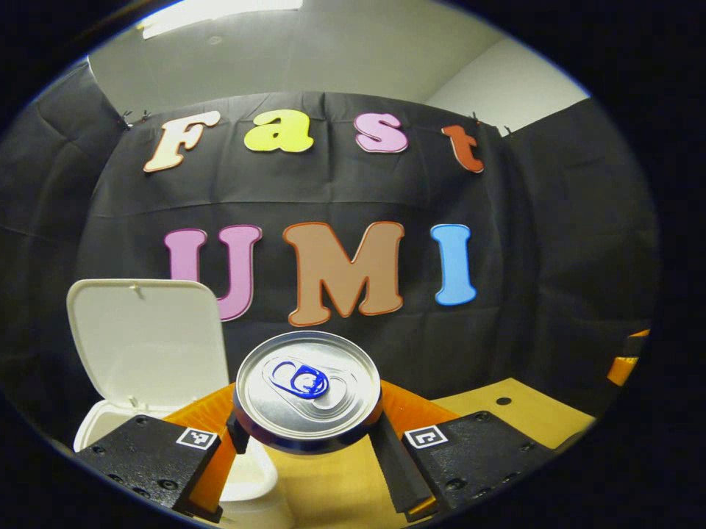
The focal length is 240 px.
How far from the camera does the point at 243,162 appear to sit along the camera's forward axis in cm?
58.1

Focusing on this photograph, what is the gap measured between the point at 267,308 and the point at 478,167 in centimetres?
83.4

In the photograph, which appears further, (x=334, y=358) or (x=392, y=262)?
(x=392, y=262)

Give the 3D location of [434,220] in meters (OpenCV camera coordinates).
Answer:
(0.247, -0.147, 0.649)

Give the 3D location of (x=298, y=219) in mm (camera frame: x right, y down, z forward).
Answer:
(-142, -137, 590)

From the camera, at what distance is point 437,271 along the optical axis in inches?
25.35

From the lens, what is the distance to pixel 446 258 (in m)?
0.639

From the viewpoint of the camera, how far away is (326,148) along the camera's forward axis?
0.630m

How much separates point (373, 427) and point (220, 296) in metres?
0.595

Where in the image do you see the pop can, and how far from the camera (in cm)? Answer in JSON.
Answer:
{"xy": [307, 387], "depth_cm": 8.3}

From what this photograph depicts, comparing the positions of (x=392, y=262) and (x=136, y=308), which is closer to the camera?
(x=136, y=308)

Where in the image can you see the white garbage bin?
(250,481)

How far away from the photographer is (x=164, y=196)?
0.518 meters

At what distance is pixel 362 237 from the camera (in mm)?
611

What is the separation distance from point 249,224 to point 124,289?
44.4cm

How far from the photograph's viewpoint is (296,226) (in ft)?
1.876

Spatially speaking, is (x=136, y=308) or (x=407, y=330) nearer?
(x=136, y=308)

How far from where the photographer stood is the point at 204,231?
0.544 m

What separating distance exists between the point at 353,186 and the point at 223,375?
59.4cm
